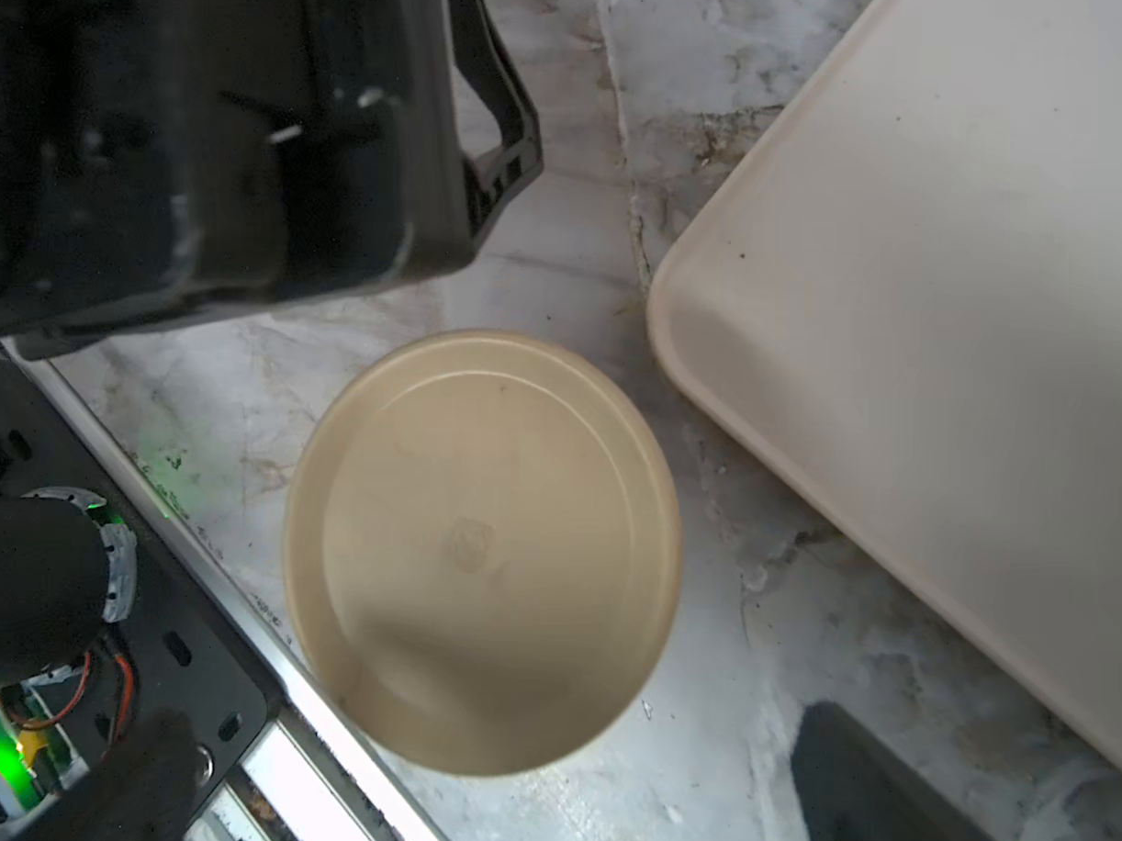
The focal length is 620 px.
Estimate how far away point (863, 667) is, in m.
0.20
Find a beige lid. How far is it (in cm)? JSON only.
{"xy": [483, 522], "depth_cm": 12.3}
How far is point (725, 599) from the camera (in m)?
0.21
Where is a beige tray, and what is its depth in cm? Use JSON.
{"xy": [1021, 297], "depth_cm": 20.6}
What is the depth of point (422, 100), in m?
0.08
